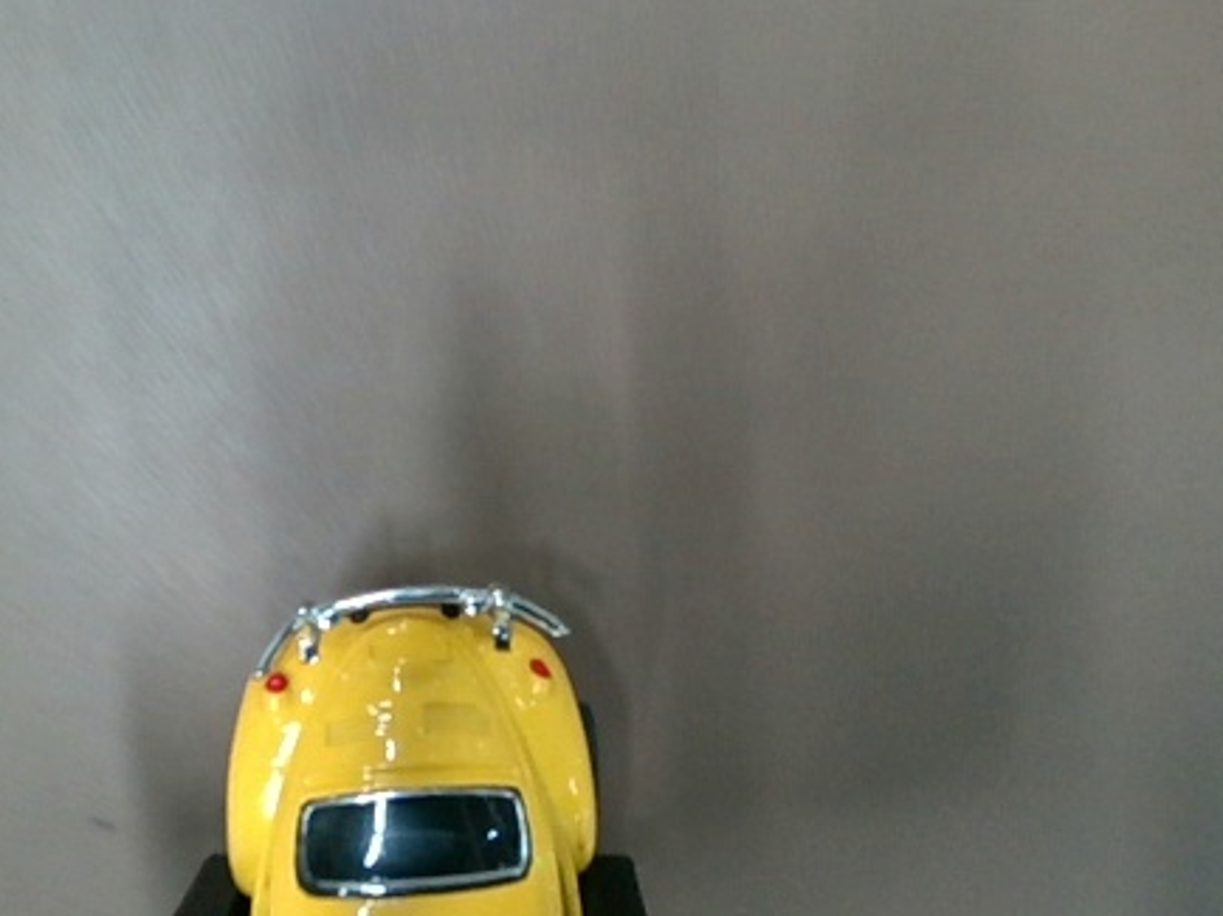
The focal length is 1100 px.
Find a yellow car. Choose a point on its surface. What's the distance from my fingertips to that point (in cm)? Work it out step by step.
Where the fingertips would meet: pixel (416, 912), depth ≈ 16.4 cm
Yellow car: pixel (407, 883), depth ≈ 12.6 cm
Forward = object depth - fingertip depth = 12.6 - 16.4 = -3.8 cm
Right of the fingertips ≈ 0.1 cm
Down from the fingertips ≈ -1.8 cm
Distance = √(forward² + right² + down²) = √((-3.8)² + 0.1² + (-1.8)²) = 4.2 cm
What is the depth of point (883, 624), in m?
0.177
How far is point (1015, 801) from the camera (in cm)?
18.2
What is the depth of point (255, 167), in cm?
16.2
